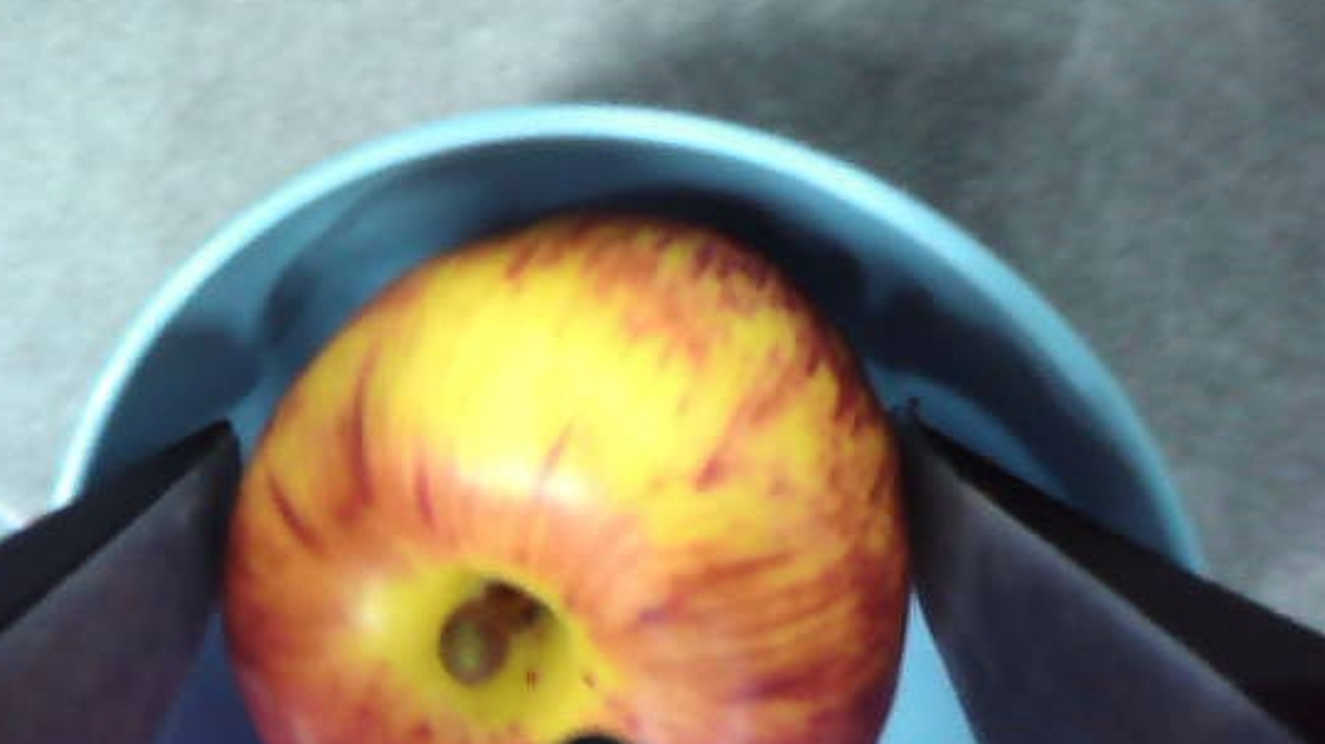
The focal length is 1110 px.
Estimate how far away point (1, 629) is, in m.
0.08
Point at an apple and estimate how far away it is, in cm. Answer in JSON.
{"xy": [572, 496], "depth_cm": 9.7}
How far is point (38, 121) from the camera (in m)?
0.18
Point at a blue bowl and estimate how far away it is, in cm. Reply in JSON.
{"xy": [949, 331], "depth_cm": 11.9}
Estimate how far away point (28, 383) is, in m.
0.19
